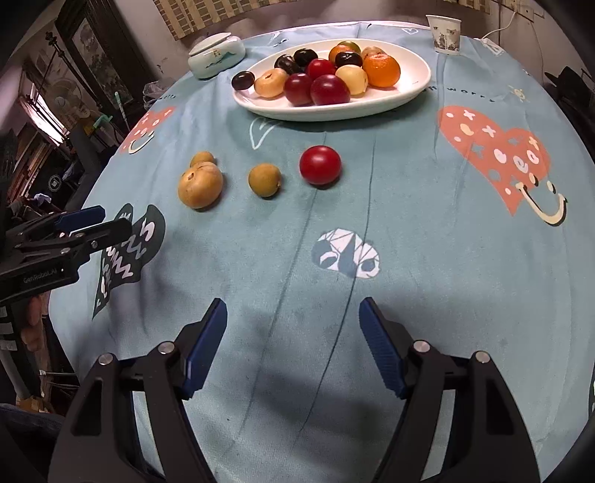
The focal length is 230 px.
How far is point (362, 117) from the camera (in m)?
0.192
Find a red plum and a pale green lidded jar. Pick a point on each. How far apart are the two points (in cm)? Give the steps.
Red plum: pixel (320, 164), depth: about 15.8 cm
Pale green lidded jar: pixel (215, 54), depth: about 33.2 cm
Gap in the image plane: about 38.0 cm
Depth gap = 33.2 - 15.8 = 17.4 cm
Straight-line distance = sqrt(gap in the image plane^2 + depth gap^2) = sqrt(38.0^2 + 17.4^2) = 41.8 cm
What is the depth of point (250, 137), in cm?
22.3
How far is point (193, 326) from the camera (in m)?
0.088
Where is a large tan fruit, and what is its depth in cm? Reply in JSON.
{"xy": [199, 185], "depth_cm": 17.8}
